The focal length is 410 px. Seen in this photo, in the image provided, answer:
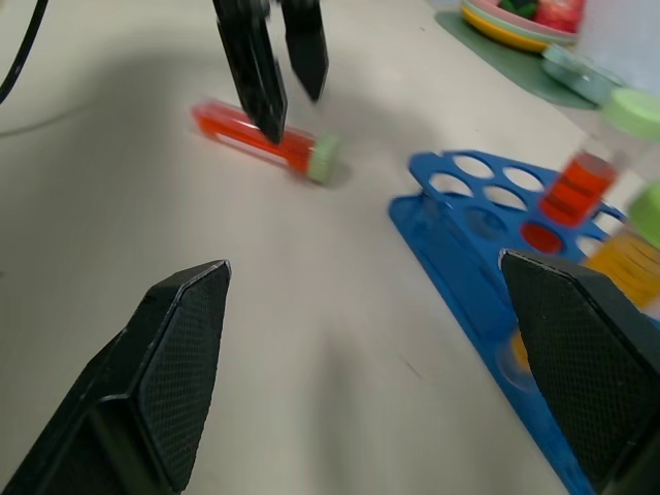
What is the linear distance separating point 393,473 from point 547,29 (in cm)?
66.3

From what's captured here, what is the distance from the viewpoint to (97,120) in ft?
0.94

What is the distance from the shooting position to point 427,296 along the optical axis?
241 mm

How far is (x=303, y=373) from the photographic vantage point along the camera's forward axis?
0.19 m

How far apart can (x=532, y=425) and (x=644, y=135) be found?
0.15 metres

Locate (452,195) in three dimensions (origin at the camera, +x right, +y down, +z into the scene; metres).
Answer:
(0.077, -0.031, 0.244)

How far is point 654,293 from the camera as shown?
0.482 ft

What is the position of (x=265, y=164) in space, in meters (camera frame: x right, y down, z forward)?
(-0.042, -0.059, 0.293)

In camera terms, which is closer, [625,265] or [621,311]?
[621,311]

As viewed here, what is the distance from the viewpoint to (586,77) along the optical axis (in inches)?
20.83

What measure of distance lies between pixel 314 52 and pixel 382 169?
0.10 meters

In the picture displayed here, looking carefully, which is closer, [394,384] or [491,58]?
[394,384]

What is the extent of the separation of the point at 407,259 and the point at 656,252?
133 millimetres

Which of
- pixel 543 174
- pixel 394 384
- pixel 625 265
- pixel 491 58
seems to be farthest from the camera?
pixel 491 58

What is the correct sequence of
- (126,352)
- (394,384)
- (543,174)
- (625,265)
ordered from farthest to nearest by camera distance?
(543,174), (394,384), (625,265), (126,352)

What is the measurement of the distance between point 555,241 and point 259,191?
0.18 metres

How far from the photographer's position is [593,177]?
0.710ft

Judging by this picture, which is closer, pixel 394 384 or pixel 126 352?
pixel 126 352

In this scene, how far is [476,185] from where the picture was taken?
9.91 inches

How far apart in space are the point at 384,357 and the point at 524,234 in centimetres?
11.0

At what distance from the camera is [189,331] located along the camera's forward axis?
7.3 cm

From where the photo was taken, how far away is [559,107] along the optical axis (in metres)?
0.51

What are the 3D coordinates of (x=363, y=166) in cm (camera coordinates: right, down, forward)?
(3.0, -6.2, 31.7)
